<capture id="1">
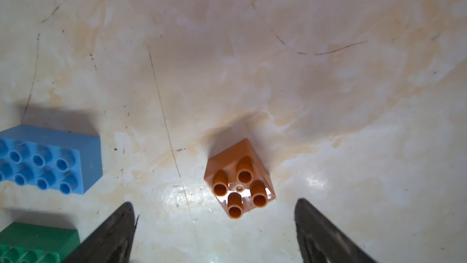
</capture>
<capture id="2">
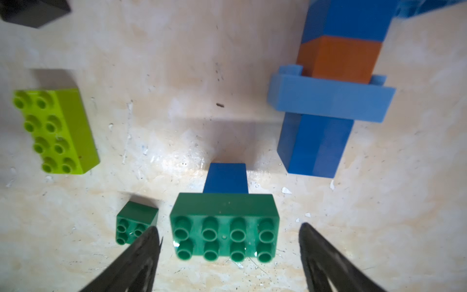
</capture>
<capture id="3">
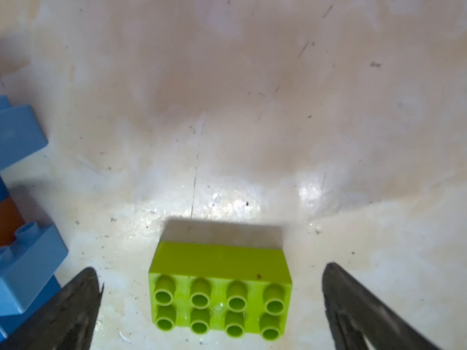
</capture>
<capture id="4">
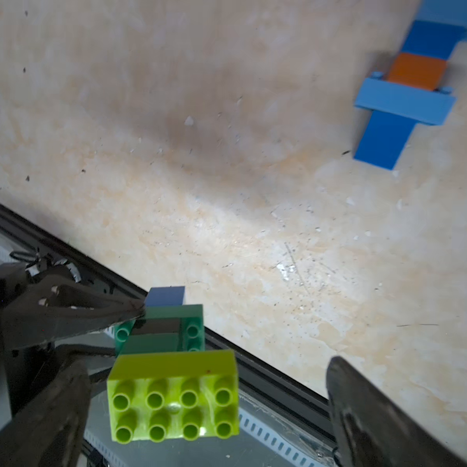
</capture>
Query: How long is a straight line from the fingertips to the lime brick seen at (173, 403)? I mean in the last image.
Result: About 1.9 inches.
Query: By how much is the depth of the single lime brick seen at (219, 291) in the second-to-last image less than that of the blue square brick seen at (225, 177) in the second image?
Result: 0.9 inches.
